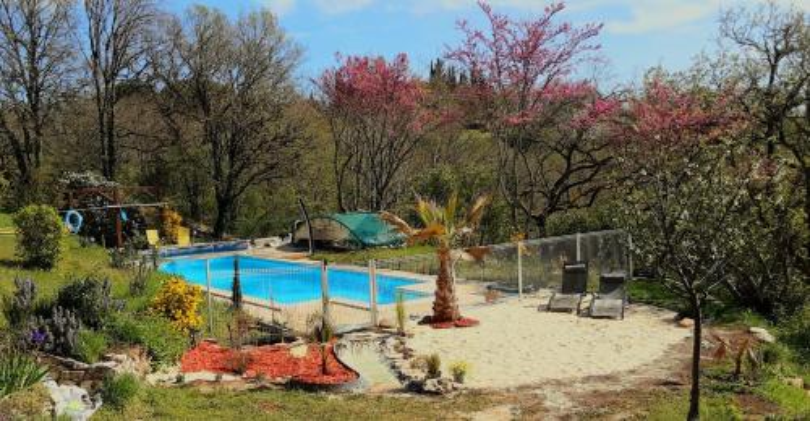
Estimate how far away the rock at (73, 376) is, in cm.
806.2
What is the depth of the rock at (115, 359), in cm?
902.0
